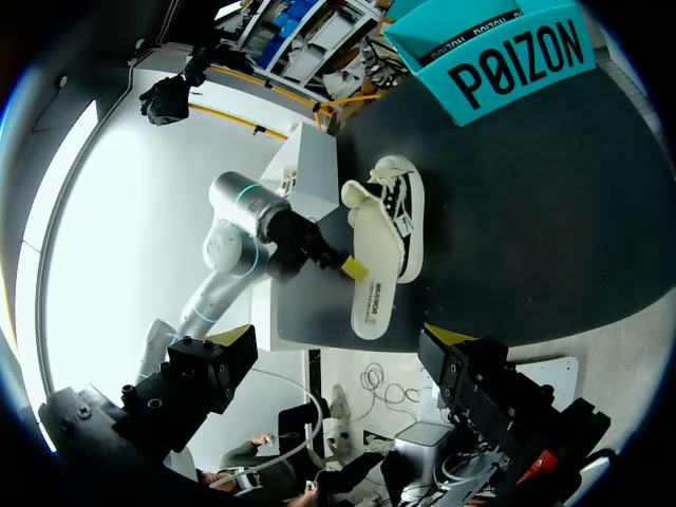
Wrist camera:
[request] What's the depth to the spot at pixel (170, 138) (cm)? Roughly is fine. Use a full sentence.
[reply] The camera is separated from the spot at pixel (170, 138) by 131 cm.
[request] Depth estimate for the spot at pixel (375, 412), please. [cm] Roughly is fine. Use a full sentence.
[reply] In this image, the depth of the spot at pixel (375, 412) is roughly 121 cm.
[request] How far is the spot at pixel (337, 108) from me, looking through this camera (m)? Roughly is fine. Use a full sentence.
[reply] Seen from the camera, the spot at pixel (337, 108) lies at a depth of 2.10 m.
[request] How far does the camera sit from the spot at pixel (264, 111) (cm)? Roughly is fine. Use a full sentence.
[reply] The camera is separated from the spot at pixel (264, 111) by 184 cm.
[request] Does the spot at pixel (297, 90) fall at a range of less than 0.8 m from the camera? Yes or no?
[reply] No.
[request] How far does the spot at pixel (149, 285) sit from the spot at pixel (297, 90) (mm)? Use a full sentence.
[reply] Going straight from the spot at pixel (297, 90) to the spot at pixel (149, 285) covers 2335 mm.
